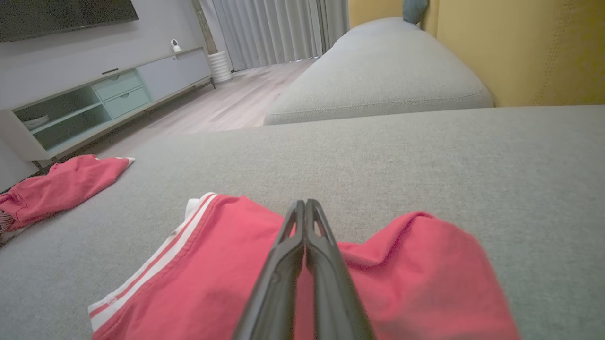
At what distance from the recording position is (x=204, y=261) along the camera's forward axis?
0.155m

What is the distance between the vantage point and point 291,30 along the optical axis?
335.5 cm

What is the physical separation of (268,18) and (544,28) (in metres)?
3.832

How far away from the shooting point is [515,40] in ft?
1.407

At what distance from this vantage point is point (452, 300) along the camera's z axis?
0.094m

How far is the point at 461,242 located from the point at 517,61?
0.543 meters

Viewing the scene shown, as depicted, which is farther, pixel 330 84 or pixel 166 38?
pixel 166 38

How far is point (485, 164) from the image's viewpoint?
0.681 ft

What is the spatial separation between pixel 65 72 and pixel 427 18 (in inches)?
108.14

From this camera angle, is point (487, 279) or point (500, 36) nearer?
point (487, 279)

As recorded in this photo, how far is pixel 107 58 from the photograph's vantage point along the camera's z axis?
211.8 centimetres

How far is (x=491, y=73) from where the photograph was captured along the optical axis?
0.526m

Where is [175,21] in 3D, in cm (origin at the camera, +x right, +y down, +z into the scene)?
(-156.4, -206.3, 278.2)

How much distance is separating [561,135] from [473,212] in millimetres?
168

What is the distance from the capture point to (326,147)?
0.300 meters

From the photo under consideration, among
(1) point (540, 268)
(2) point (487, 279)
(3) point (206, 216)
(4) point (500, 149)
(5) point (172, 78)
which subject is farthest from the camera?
(5) point (172, 78)

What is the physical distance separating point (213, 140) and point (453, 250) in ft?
1.355

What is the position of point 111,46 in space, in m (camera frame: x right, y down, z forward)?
(-1.828, -1.362, 2.144)

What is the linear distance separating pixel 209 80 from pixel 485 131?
11.882 feet

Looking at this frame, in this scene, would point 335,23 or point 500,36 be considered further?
point 335,23

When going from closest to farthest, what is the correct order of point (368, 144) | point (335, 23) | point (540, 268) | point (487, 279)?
point (487, 279)
point (540, 268)
point (368, 144)
point (335, 23)

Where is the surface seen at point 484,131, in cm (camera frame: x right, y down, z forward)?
(20.4, -6.4, 25.7)

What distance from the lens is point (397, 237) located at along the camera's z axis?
0.116 metres
